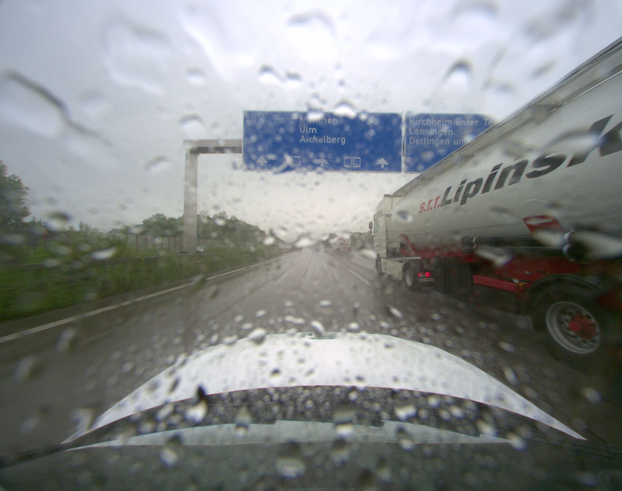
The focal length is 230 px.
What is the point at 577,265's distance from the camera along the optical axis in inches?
125

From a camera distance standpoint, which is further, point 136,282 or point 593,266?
point 136,282

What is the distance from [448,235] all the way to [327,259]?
99.5ft

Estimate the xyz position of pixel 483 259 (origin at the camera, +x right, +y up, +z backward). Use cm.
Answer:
(364, -33, -503)

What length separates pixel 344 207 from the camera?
1506cm

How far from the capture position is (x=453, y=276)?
20.2 ft

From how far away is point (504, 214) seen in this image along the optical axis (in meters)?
3.86

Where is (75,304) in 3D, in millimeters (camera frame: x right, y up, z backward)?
(-6322, -1560, -6134)

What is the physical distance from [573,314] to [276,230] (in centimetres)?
3478

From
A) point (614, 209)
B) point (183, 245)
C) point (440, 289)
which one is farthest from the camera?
point (183, 245)

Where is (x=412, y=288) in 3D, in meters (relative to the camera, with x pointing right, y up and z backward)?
(2.97, -1.34, -7.13)

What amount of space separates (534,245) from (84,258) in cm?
1151

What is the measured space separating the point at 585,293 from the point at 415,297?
374 cm

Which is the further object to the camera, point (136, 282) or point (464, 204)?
point (136, 282)

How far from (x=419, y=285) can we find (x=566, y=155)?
4.36 m

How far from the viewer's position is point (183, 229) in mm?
13874

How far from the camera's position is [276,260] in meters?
36.3

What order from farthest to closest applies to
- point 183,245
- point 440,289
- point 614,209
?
point 183,245 > point 440,289 > point 614,209

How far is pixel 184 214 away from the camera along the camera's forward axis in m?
14.5

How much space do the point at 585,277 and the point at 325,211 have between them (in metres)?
12.5

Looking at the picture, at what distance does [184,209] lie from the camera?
14.5 metres

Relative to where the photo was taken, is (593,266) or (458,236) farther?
(458,236)

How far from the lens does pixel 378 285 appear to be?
8787mm
